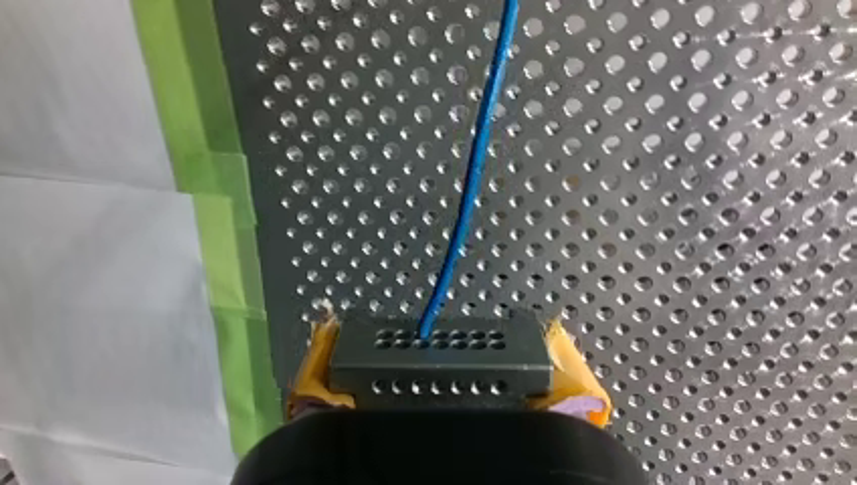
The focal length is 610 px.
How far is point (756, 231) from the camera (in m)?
0.321
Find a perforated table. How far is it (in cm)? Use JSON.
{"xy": [686, 203], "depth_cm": 32.3}
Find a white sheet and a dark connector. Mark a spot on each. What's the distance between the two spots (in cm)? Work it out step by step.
White sheet: at (91, 251), depth ≈ 42.8 cm
Dark connector: at (441, 350), depth ≈ 11.7 cm
Offset in the image plane ≈ 24.0 cm
Depth offset = 42.8 - 11.7 = 31.1 cm
Total distance = √(offset in the image plane² + depth offset²) = √(24.0² + 31.1²) = 39.3 cm
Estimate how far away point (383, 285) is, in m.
0.383
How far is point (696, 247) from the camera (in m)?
0.331
